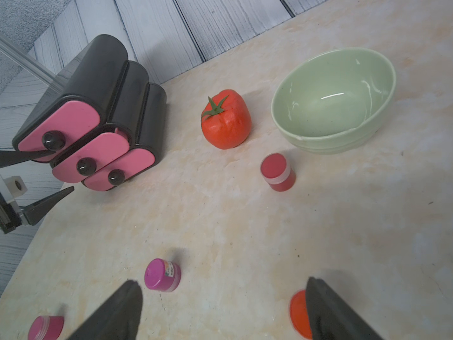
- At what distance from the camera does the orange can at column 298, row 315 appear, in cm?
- about 16.4 centimetres
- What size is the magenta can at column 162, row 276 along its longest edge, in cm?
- about 4.3 centimetres
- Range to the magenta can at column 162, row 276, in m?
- about 0.250 metres
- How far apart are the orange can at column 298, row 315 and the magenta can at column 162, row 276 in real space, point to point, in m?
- about 0.156 metres
